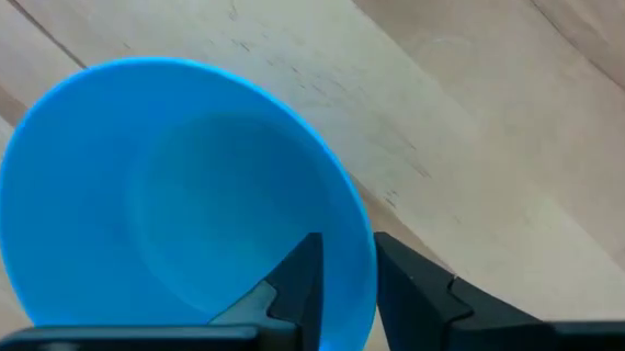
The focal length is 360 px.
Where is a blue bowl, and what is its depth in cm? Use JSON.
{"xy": [171, 178], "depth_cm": 14.4}
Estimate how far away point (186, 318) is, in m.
0.152
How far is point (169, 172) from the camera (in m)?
0.144
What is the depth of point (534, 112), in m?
0.120
